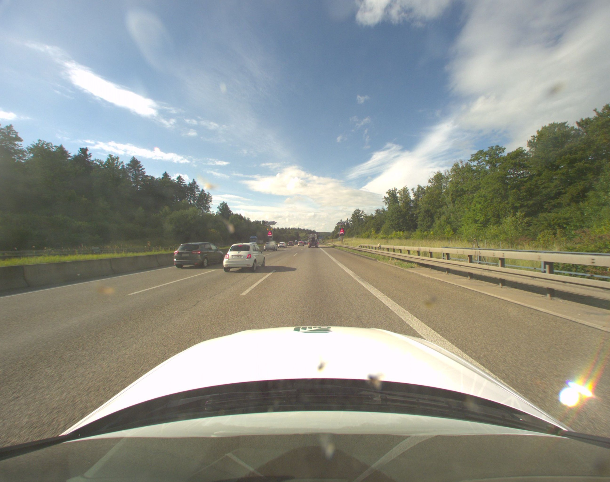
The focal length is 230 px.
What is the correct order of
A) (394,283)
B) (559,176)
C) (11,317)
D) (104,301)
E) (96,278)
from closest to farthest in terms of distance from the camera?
(11,317)
(104,301)
(394,283)
(96,278)
(559,176)

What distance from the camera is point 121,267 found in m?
12.5

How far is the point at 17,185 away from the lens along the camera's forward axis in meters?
60.3

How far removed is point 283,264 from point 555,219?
4423 cm

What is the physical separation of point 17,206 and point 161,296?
90076mm

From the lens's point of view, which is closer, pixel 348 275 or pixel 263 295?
pixel 263 295

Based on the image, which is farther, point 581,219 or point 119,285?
point 581,219

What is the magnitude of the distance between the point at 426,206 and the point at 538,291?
79188mm

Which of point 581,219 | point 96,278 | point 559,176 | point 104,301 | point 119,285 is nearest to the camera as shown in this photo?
point 104,301

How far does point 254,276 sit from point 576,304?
10.1 m

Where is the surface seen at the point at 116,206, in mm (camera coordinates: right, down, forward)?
(-60650, -10278, 71667)

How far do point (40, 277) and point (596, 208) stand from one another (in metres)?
51.8

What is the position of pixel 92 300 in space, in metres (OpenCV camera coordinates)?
(-6.04, 1.68, 6.35)

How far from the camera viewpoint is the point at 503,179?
43384 mm

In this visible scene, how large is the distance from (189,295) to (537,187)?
63734 mm

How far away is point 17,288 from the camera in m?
7.93

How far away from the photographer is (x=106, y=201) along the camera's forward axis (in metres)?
71.8

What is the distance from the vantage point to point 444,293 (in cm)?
645

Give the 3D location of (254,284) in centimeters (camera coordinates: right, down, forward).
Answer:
(-204, 166, 852)

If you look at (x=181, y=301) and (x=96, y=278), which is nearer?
(x=181, y=301)

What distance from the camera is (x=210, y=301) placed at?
6100mm

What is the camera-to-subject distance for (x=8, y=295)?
7309 millimetres

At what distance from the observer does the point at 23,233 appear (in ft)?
112
